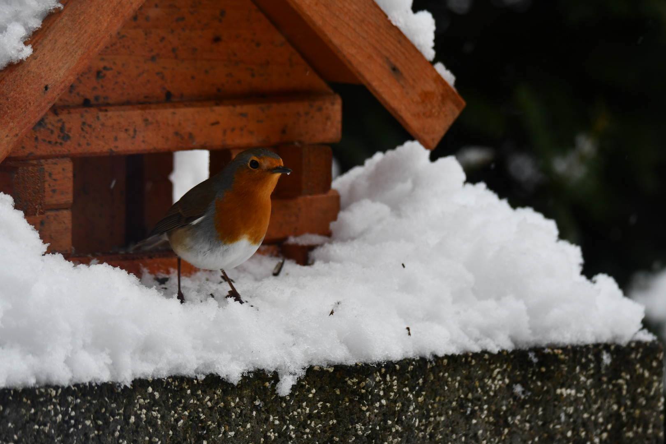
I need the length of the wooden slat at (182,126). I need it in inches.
About 9.6in.
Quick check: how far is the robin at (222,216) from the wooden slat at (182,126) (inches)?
About 3.9in.
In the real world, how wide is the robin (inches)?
About 2.5in.
